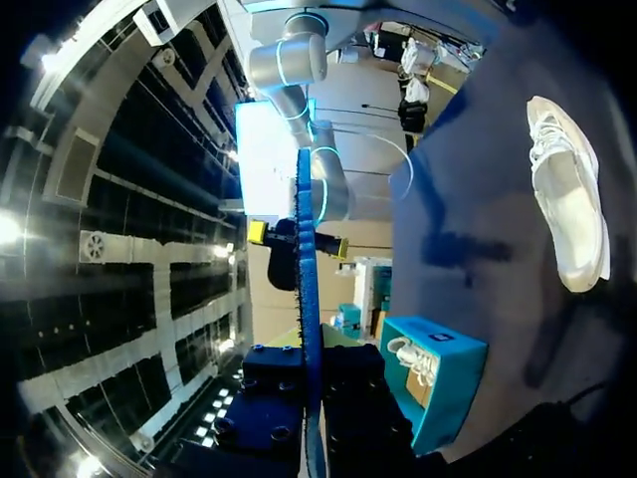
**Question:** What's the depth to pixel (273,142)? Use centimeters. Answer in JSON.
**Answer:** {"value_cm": 155.7}

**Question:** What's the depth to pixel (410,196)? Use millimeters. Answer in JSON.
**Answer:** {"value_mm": 784}

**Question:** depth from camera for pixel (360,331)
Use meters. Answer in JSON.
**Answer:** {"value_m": 1.744}

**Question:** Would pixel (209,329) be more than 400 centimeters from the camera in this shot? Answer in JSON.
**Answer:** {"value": true}

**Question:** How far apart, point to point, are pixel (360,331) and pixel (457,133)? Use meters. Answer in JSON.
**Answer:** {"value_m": 1.706}

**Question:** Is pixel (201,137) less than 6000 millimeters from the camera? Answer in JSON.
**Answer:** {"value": true}

